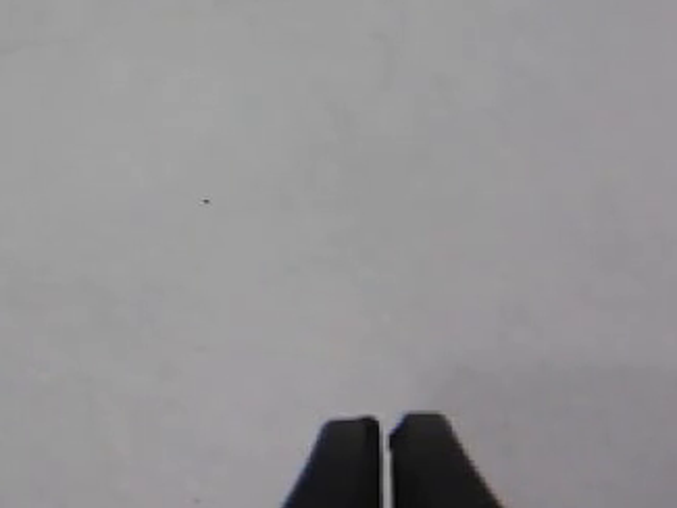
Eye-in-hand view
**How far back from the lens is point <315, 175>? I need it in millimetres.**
275 millimetres

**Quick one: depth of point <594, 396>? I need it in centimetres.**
23.2 centimetres

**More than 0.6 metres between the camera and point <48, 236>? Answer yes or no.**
no

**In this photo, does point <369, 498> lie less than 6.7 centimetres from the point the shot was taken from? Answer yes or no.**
no

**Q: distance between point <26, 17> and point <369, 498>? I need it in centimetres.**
25.6 centimetres

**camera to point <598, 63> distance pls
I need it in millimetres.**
302 millimetres

